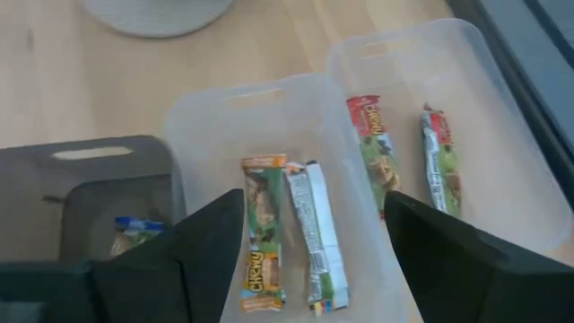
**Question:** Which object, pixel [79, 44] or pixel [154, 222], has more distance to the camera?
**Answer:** The farther one is pixel [79, 44].

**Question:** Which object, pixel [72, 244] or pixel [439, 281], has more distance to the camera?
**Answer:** The farther one is pixel [72, 244].

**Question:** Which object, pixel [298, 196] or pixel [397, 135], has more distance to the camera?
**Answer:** The farther one is pixel [397, 135].

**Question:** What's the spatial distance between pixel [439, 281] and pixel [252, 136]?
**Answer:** 0.243 m or so.

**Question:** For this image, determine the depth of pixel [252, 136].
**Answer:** The depth is 0.300 m.

